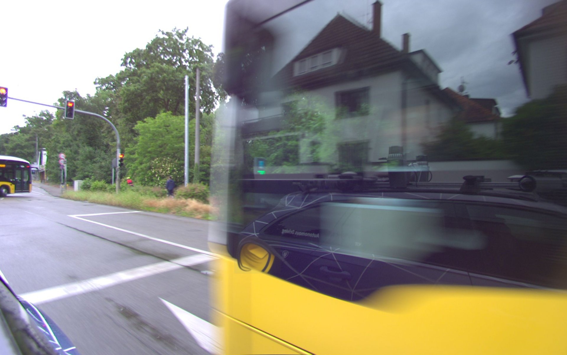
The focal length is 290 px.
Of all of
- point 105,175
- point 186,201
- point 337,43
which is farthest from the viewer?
point 105,175

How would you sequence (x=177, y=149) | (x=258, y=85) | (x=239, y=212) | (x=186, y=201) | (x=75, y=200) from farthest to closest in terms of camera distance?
(x=177, y=149), (x=75, y=200), (x=186, y=201), (x=239, y=212), (x=258, y=85)

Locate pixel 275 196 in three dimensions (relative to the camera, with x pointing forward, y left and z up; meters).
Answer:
(17.32, 0.22, -1.14)

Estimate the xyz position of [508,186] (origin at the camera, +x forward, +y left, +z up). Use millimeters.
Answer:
(2782, -2163, -95)

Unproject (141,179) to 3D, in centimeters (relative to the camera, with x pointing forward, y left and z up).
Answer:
(2686, 1251, -25)

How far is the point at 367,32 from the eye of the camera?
1.13 metres

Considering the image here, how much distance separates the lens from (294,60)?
1348 mm

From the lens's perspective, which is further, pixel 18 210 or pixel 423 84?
pixel 18 210

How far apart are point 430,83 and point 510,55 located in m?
0.28

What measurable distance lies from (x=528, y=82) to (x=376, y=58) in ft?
1.76

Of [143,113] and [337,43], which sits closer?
[337,43]

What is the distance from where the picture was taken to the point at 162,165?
27.0 meters

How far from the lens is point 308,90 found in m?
1.33

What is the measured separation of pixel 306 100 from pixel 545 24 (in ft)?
2.95

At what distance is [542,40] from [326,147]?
52.7ft

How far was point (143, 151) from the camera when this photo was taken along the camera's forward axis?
2952 cm

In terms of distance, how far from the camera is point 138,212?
14.9 meters

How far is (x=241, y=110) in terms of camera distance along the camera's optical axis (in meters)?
1.56

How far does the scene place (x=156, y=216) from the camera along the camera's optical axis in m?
13.0

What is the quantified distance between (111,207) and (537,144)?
63.7 ft

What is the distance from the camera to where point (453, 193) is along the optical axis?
6.57 meters

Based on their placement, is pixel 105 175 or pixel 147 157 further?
pixel 105 175

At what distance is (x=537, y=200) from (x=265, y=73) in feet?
9.18
